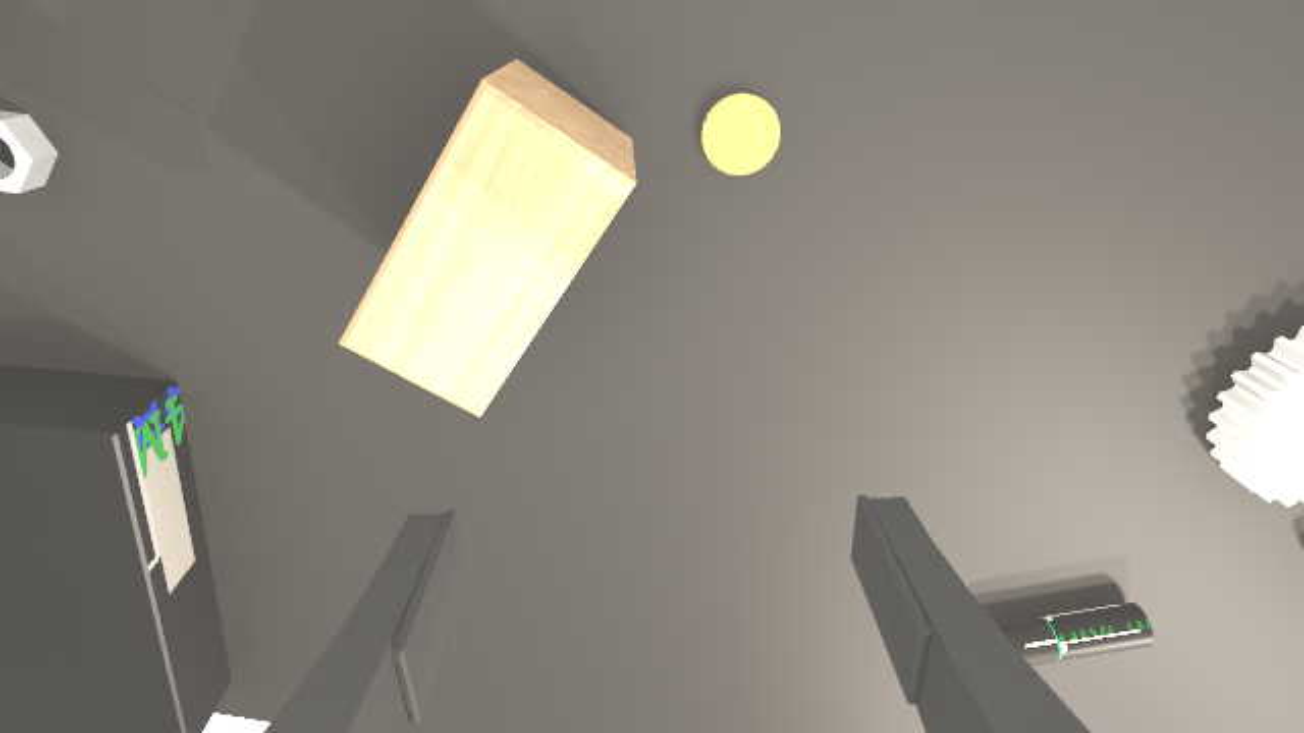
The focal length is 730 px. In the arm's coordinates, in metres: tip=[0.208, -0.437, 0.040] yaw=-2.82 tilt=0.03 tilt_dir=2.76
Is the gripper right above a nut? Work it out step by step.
Nut: pixel (27, 151)
Spot straight below the gripper: (643, 339)
Offset right in the picture ≈ -0.134 m
Offset up in the picture ≈ 0.056 m
Picture right, in the arm's axes = (cos(yaw), sin(yaw)) = (cos(-2.82), sin(-2.82)) = (-0.949, -0.316)
Picture up, in the arm's axes = (-sin(yaw), cos(yaw)) = (0.316, -0.949)
Move = offset right × picture right + offset up × picture up = -0.134 × (-0.949, -0.316) + 0.056 × (0.316, -0.949) = (0.145, -0.011) m
Target = tip + move = (0.208, -0.437) + (0.145, -0.011) = (0.353, -0.448) m
Length of the move = √(0.145² + (-0.011)²) = 0.145 m
Lined up (within 0.02 m)? 0.145 ≥ 0.02, so no
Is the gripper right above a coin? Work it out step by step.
Coin: pixel (740, 133)
Spot straight below the gripper: (643, 339)
Offset right in the picture ≈ 0.025 m
Offset up in the picture ≈ 0.053 m
Picture right, in the arm's axes = (cos(yaw), sin(yaw)) = (cos(-2.82), sin(-2.82)) = (-0.949, -0.316)
Picture up, in the arm's axes = (-sin(yaw), cos(yaw)) = (0.316, -0.949)
Move = offset right × picture right + offset up × picture up = 0.025 × (-0.949, -0.316) + 0.053 × (0.316, -0.949) = (-0.007, -0.058) m
Target = tip + move = (0.208, -0.437) + (-0.007, -0.058) = (0.201, -0.495) m
Length of the move = √((-0.007)² + (-0.058)²) = 0.058 m
Lined up (within 0.02 m)? 0.058 ≥ 0.02, so no
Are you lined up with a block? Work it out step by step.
Block: pixel (494, 237)
Spot straight below the gripper: (643, 339)
Offset right in the picture ≈ -0.027 m
Offset up in the picture ≈ 0.045 m
Picture right, in the arm's axes = (cos(yaw), sin(yaw)) = (cos(-2.82), sin(-2.82)) = (-0.949, -0.316)
Picture up, in the arm's axes = (-sin(yaw), cos(yaw)) = (0.316, -0.949)
Move = offset right × picture right + offset up × picture up = -0.027 × (-0.949, -0.316) + 0.045 × (0.316, -0.949) = (0.040, -0.034) m
Target = tip + move = (0.208, -0.437) + (0.040, -0.034) = (0.248, -0.471) m
Length of the move = √(0.040² + (-0.034)²) = 0.052 m
Lined up (within 0.02 m)? 0.052 ≥ 0.02, so no
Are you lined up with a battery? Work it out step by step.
Battery: pixel (1080, 634)
Spot straight below the gripper: (643, 339)
Offset right in the picture ≈ 0.139 m
Offset up in the picture ≈ -0.107 m
Picture right, in the arm's axes = (cos(yaw), sin(yaw)) = (cos(-2.82), sin(-2.82)) = (-0.949, -0.316)
Picture up, in the arm's axes = (-sin(yaw), cos(yaw)) = (0.316, -0.949)
Move = offset right × picture right + offset up × picture up = 0.139 × (-0.949, -0.316) + (-0.107) × (0.316, -0.949) = (-0.166, 0.058) m
Target = tip + move = (0.208, -0.437) + (-0.166, 0.058) = (0.042, -0.379) m
Length of the move = √((-0.166)² + 0.058²) = 0.176 m
Lined up (within 0.02 m)? 0.176 ≥ 0.02, so no
